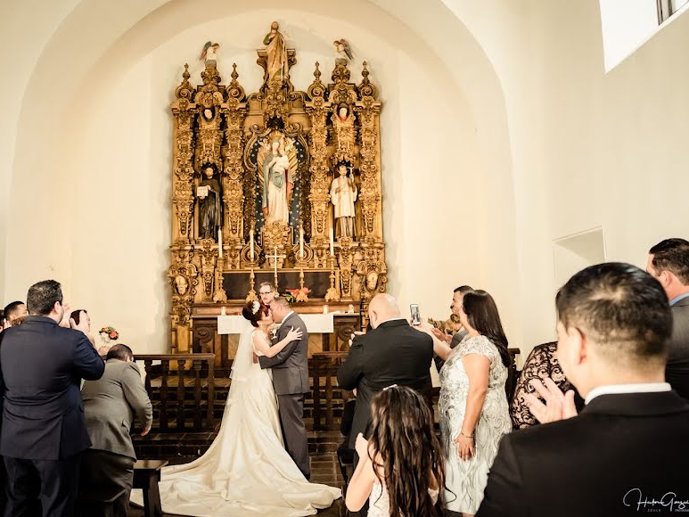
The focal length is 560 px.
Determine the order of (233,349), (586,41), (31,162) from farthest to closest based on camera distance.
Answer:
(233,349), (31,162), (586,41)

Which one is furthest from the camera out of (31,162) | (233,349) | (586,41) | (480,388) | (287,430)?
(233,349)

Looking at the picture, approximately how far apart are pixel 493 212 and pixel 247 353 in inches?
184

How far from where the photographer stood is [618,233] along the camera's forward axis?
18.5 feet

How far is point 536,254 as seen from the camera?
7.38 m

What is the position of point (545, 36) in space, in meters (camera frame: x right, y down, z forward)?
(2.56, -2.83, 7.26)

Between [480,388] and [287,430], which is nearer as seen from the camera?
[480,388]

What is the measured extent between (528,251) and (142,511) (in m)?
5.41

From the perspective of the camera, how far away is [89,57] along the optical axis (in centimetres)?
872

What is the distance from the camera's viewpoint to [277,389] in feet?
16.7

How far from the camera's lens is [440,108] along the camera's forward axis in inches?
417

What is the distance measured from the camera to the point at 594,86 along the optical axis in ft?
19.8

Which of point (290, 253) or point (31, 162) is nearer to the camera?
point (31, 162)

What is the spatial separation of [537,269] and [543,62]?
2665mm

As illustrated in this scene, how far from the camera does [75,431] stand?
321 cm

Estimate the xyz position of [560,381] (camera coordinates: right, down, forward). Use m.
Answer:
(0.92, 0.52, 2.42)

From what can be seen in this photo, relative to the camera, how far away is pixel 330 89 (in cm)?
1055

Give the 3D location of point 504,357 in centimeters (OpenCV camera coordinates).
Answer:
(92, 57, 328)

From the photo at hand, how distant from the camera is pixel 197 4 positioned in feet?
33.9

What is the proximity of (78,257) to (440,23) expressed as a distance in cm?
730

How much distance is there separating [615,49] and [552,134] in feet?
4.56

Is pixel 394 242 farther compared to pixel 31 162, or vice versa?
pixel 394 242

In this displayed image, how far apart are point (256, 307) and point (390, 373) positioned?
86.7 inches
